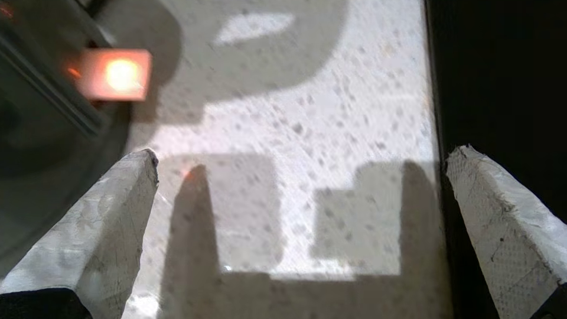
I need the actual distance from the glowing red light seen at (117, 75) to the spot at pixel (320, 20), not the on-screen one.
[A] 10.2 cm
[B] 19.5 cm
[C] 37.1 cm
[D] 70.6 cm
[A]
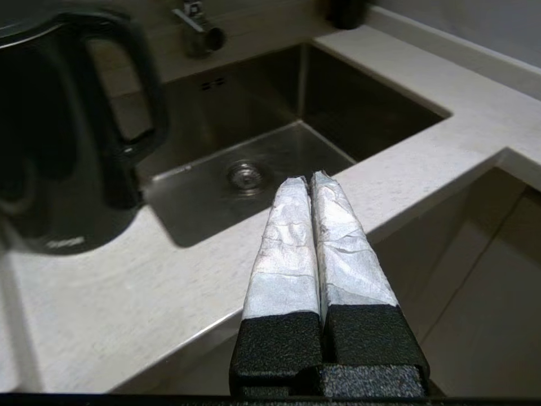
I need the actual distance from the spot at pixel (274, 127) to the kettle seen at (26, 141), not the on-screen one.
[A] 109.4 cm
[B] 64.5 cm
[B]
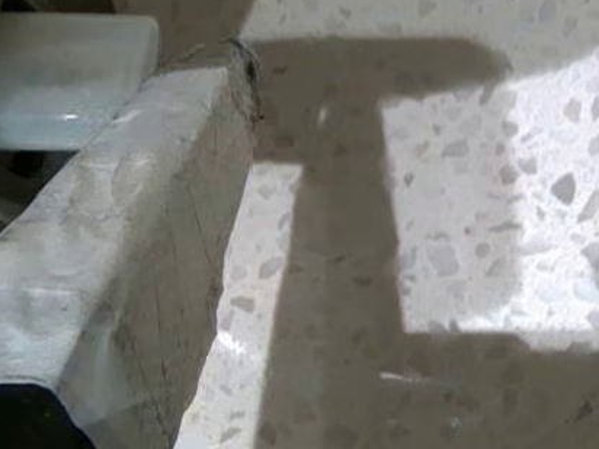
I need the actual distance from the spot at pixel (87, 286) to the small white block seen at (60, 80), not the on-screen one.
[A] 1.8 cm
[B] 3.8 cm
[B]
